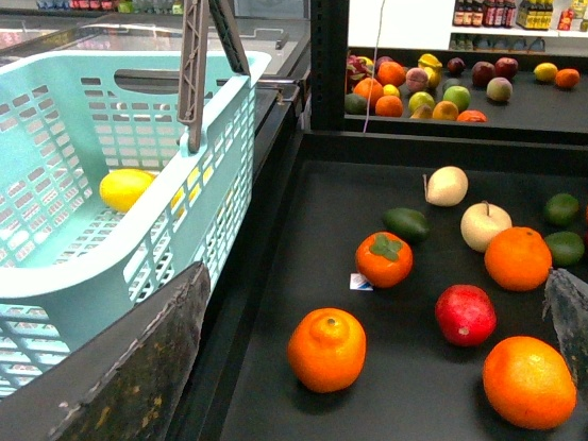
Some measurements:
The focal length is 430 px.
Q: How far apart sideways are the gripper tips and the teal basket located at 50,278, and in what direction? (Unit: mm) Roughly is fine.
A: Left by 133 millimetres.
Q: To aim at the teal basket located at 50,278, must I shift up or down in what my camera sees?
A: Down.
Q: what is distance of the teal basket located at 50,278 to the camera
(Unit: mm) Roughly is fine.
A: ~180 millimetres.
